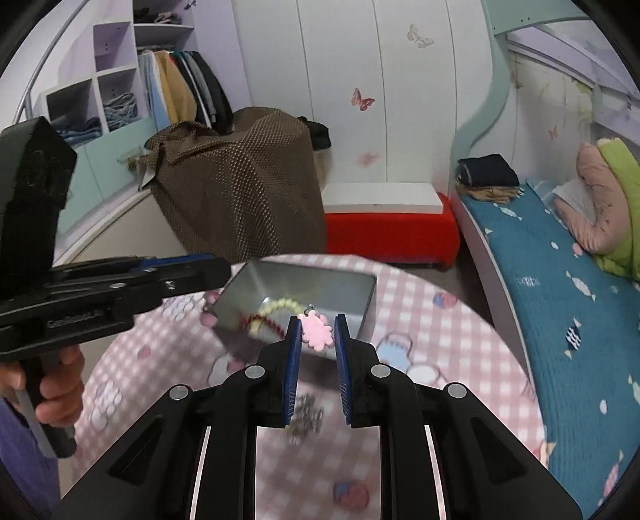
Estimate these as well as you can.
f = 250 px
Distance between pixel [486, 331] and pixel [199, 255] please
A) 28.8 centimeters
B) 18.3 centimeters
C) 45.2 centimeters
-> A)
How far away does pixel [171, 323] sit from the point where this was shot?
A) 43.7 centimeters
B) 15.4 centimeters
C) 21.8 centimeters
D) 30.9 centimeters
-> D)
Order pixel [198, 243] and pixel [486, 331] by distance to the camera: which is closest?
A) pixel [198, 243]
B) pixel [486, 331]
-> B)
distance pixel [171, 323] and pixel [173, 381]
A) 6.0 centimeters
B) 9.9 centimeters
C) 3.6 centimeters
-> B)
